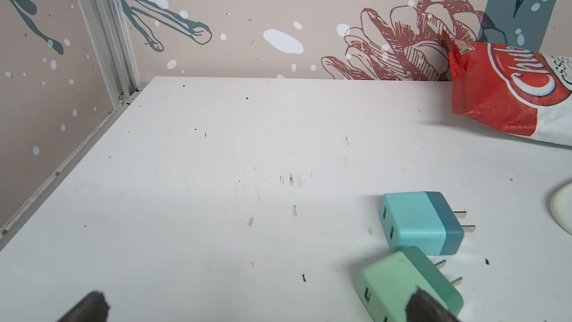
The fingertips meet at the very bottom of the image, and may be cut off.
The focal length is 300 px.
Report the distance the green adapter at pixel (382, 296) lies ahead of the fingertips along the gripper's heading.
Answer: 6 cm along the approach axis.
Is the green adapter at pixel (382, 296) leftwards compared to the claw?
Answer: No.
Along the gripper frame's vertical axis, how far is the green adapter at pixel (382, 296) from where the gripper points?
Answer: It's 7 cm down in the gripper's frame.
